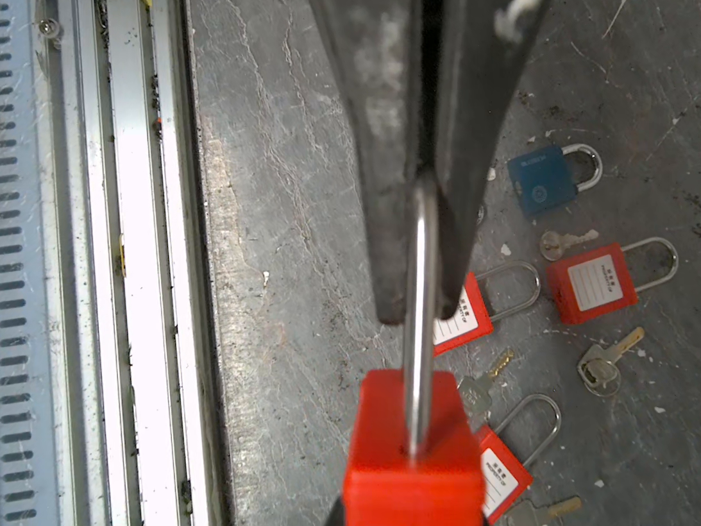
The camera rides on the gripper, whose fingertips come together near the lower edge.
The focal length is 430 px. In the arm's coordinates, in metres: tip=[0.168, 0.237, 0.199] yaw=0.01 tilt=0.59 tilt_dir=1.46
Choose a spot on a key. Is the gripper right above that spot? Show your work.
Key: at (598, 371)
Where the gripper would land: (401, 516)
Gap right in the picture ≈ 0.146 m
Gap up in the picture ≈ 0.010 m
Picture right, in the arm's axes = (cos(yaw), sin(yaw)) = (cos(0.01), sin(0.01)) = (1.000, 0.010)
Picture up, in the arm's axes = (-sin(yaw), cos(yaw)) = (-0.010, 1.000)
Move = gap right × picture right + gap up × picture up = 0.146 × (1.000, 0.010) + 0.010 × (-0.010, 1.000) = (0.146, 0.011) m
Goal = tip + move = (0.168, 0.237) + (0.146, 0.011) = (0.314, 0.248) m
Distance to move = √(0.146² + 0.011²) = 0.146 m
Lined up (within 0.02 m)? 0.146 ≥ 0.02, so no
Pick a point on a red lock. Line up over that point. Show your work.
Red lock: at (508, 478)
Where the gripper would land: (401, 516)
Gap right in the picture ≈ 0.079 m
Gap up in the picture ≈ -0.048 m, ignoring height (the point only appears above the landing spot because of the viewpoint)
Picture right, in the arm's axes = (cos(yaw), sin(yaw)) = (cos(0.01), sin(0.01)) = (1.000, 0.010)
Picture up, in the arm's axes = (-sin(yaw), cos(yaw)) = (-0.010, 1.000)
Move = gap right × picture right + gap up × picture up = 0.079 × (1.000, 0.010) + (-0.048) × (-0.010, 1.000) = (0.079, -0.047) m
Goal = tip + move = (0.168, 0.237) + (0.079, -0.047) = (0.247, 0.190) m
Distance to move = √(0.079² + (-0.047)²) = 0.092 m
Lined up before the move (within 0.02 m)? 0.092 ≥ 0.02, so no
